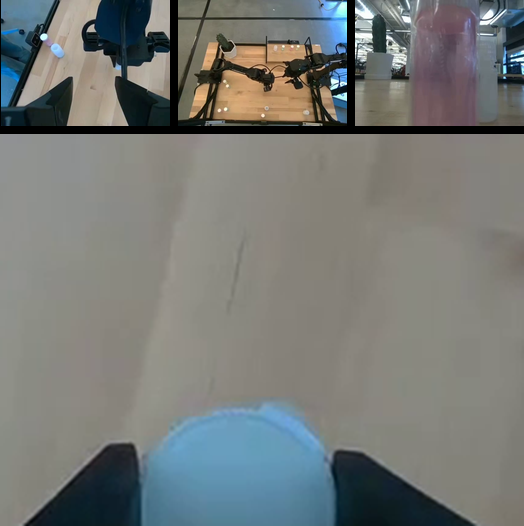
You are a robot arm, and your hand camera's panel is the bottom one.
- In this picture, how far from the camera is the white-capped bottle seen at (237,509) in centimetres? Format: JSON
- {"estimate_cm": 10.0}
- How far does the camera sit from pixel (403,150) in centimetres? Format: JSON
- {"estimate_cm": 21.2}
- Is pixel (181,492) further away from the camera than pixel (452,434)? Format: JSON
- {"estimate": false}
